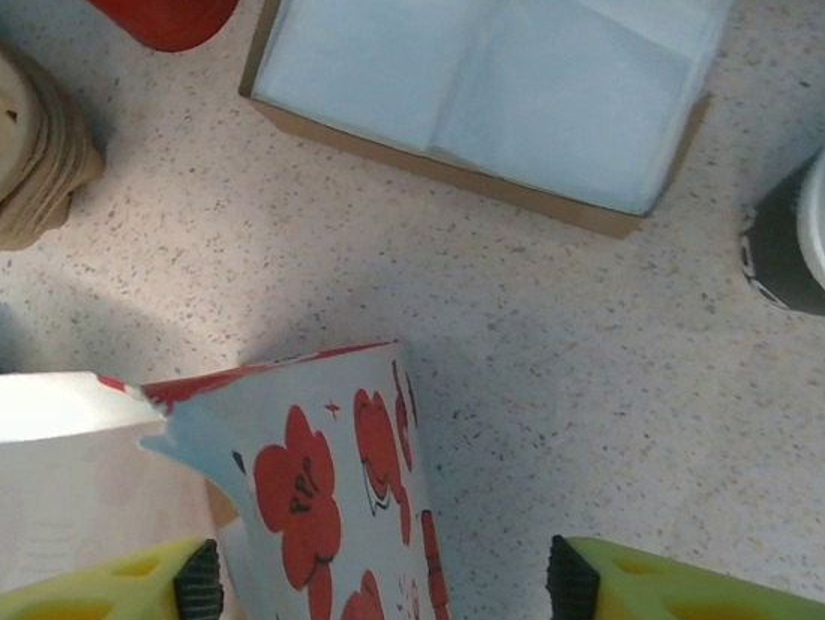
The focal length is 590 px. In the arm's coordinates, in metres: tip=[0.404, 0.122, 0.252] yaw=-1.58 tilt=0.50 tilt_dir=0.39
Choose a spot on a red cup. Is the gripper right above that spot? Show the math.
Red cup: pixel (170, 17)
Where the gripper would land: (469, 408)
Offset right in the image ~ -0.162 m
Offset up in the image ~ 0.222 m
Image right, in the arm's axes = (cos(yaw), sin(yaw)) = (cos(-1.58), sin(-1.58)) = (-0.009, -1.000)
Image up, in the arm's axes = (-sin(yaw), cos(yaw)) = (1.000, -0.009)
Move = offset right * image right + offset up * image up = -0.162 * (-0.009, -1.000) + 0.222 * (1.000, -0.009) = (0.223, 0.160) m
Goal = tip + move = (0.404, 0.122) + (0.223, 0.160) = (0.627, 0.282) m
Distance to move = sqrt(0.223**2 + 0.160**2) = 0.274 m
Lined up (within 0.02 m)? 0.274 >= 0.02, so no
